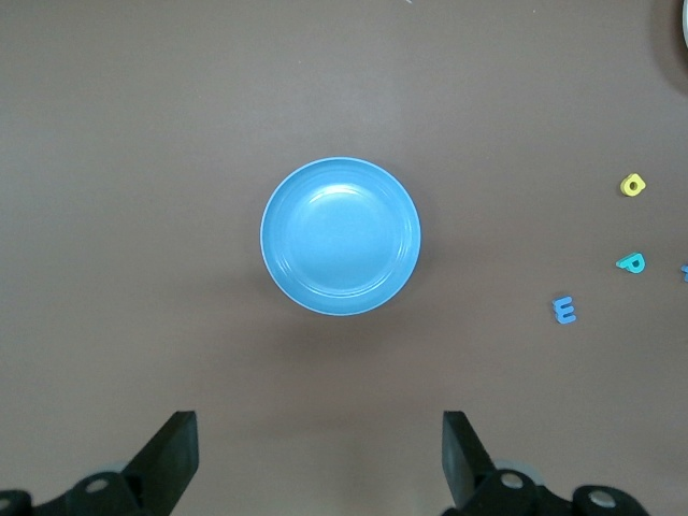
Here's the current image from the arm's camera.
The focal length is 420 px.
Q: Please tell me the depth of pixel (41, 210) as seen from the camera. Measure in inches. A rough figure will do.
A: Roughly 21 inches.
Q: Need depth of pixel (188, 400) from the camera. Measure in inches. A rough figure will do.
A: It's roughly 23 inches from the lens.
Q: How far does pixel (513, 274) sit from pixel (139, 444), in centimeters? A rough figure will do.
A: Estimated: 57 centimeters.
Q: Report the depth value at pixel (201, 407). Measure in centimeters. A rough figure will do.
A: Pixel (201, 407) sits about 58 centimeters away.
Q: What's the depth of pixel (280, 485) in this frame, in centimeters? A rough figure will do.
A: Roughly 60 centimeters.
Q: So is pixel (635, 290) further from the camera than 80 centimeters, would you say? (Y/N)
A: N
